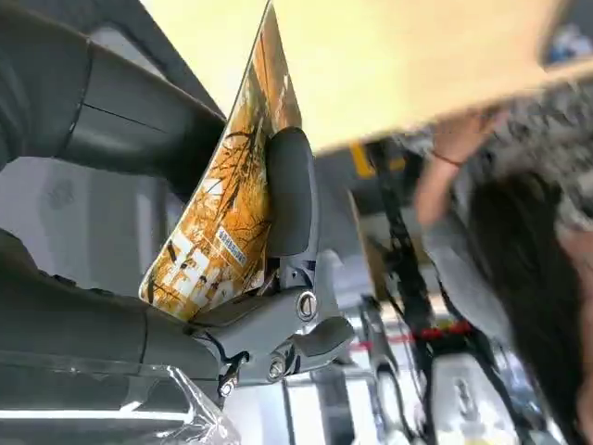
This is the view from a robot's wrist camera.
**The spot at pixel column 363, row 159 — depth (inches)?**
Around 82.2 inches.

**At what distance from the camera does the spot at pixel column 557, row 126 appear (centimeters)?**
Approximately 70.4 centimeters.

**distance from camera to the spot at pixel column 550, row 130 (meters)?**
Close to 0.708 meters.

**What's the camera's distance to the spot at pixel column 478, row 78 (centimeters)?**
I'd estimate 51.7 centimeters.

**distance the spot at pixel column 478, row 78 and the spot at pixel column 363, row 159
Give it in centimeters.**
It's about 158.1 centimeters.

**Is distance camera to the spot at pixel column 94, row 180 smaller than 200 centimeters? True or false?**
True.

